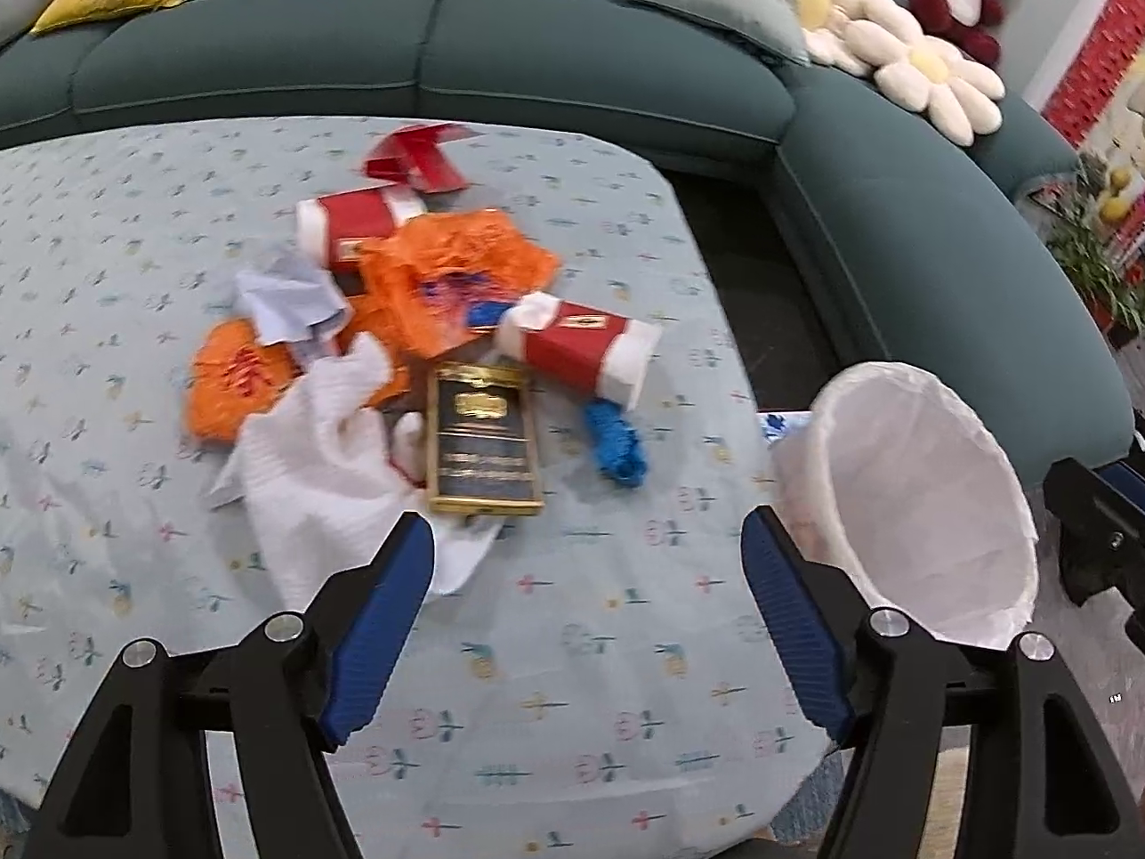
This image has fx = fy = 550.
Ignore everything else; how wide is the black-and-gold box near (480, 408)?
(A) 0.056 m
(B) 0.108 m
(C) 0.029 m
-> (A) 0.056 m
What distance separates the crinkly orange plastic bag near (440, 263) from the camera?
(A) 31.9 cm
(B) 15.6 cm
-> (A) 31.9 cm
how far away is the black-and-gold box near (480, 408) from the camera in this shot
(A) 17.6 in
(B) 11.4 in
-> (B) 11.4 in
